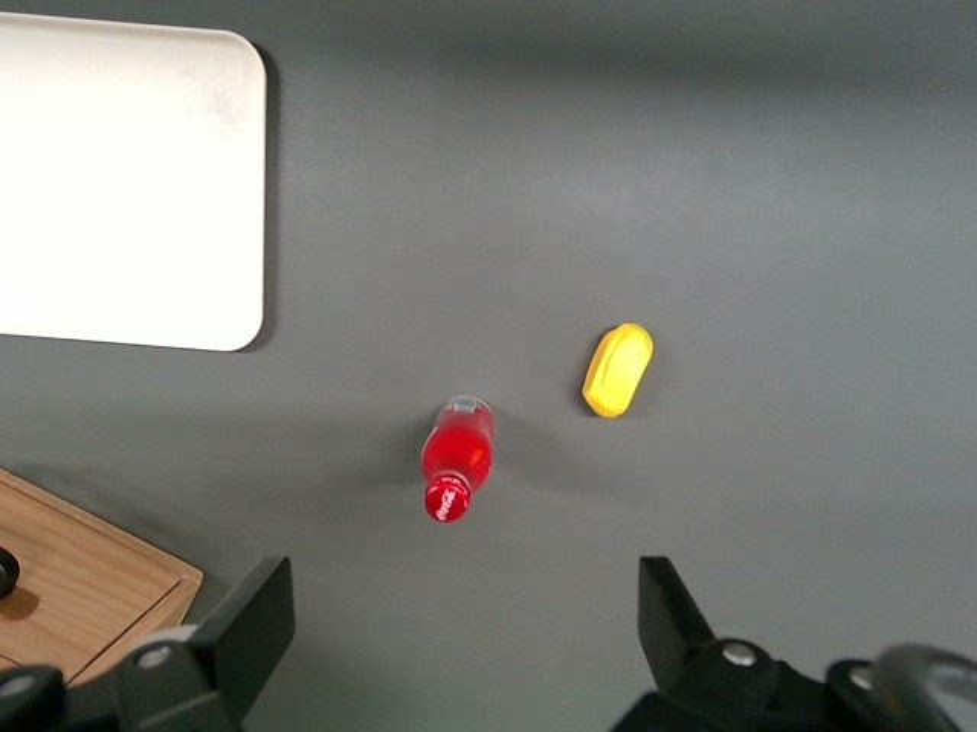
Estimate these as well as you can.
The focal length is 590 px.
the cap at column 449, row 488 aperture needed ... 0.028 meters
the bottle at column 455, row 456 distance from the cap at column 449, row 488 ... 0.040 meters
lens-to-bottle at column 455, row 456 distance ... 0.400 meters
